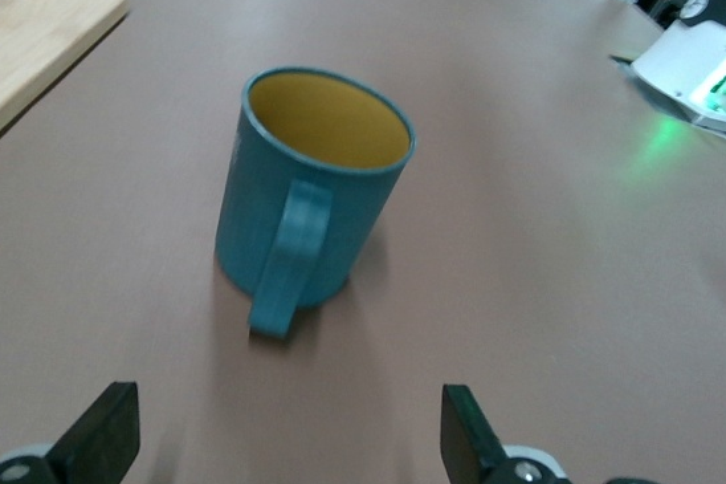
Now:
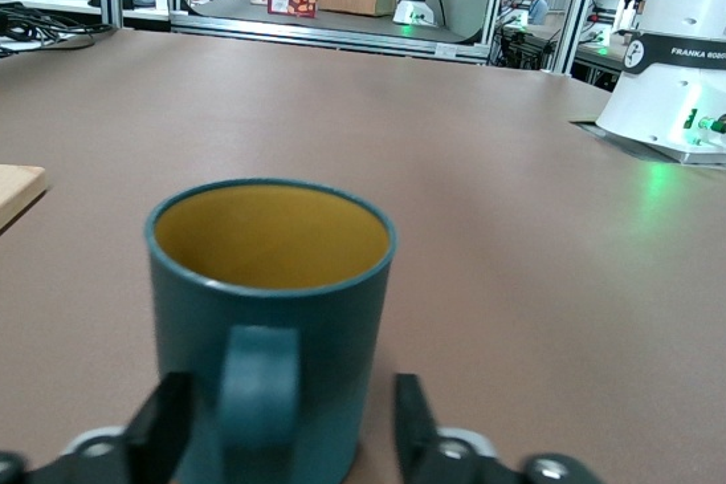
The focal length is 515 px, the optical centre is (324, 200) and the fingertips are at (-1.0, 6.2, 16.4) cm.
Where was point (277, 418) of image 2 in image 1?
[311, 245]
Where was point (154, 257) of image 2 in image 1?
[243, 114]
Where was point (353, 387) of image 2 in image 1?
[355, 240]
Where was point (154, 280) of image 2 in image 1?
[240, 130]
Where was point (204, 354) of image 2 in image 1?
[269, 191]
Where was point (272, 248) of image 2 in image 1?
[322, 127]
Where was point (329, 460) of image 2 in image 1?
[328, 279]
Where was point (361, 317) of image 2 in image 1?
[374, 197]
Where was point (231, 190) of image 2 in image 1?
[304, 75]
